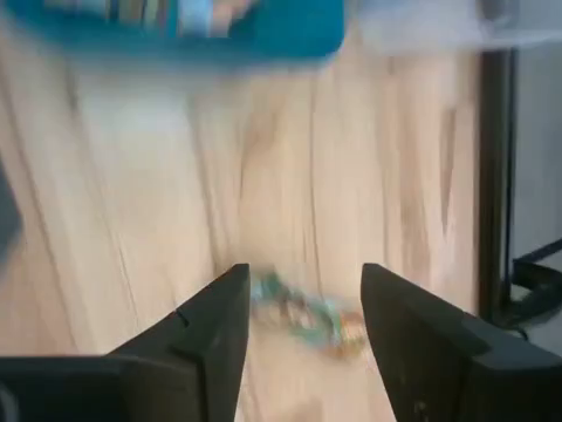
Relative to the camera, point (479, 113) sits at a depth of 32 centimeters.
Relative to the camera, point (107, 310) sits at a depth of 20 centimeters.
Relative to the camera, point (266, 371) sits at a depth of 26 centimeters.
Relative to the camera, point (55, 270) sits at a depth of 18 centimeters.
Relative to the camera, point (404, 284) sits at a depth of 9 centimeters.
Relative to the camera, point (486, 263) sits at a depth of 36 centimeters.
